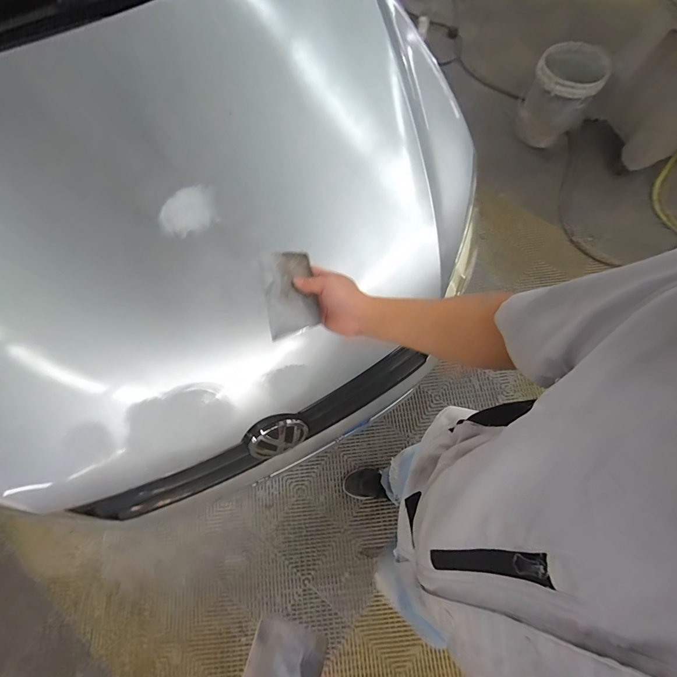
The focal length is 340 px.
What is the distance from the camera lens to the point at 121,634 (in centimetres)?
119.2

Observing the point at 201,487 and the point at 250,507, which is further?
the point at 250,507

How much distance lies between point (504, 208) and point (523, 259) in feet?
0.83

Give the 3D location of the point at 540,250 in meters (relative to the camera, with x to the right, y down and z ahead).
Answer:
(0.912, -0.399, 1.552)

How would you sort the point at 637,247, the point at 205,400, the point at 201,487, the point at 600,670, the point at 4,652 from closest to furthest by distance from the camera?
the point at 600,670
the point at 205,400
the point at 201,487
the point at 4,652
the point at 637,247

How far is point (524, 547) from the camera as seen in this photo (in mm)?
242

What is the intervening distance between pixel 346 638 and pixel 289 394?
100.9 centimetres

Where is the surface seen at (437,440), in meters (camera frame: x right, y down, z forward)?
(0.150, 0.156, 0.524)

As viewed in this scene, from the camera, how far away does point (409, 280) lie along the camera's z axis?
77.3 centimetres

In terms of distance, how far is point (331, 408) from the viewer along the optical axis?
2.579ft

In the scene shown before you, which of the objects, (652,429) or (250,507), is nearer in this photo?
(652,429)

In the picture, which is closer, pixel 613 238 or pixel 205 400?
pixel 205 400

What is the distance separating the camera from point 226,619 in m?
1.19

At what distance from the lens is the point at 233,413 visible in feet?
2.20

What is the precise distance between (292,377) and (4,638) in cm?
149.9

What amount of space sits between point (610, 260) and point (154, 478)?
1.85 metres

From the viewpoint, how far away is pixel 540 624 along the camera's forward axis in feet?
0.72

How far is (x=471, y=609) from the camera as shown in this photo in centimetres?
28.0

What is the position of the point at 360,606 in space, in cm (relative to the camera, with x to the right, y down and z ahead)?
(7.7, 92.1, 118.0)

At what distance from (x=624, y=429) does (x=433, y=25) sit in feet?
8.61

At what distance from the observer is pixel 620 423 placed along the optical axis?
0.632 ft

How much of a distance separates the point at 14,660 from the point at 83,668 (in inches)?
8.45

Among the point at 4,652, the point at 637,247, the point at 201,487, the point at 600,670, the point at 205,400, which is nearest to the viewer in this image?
the point at 600,670
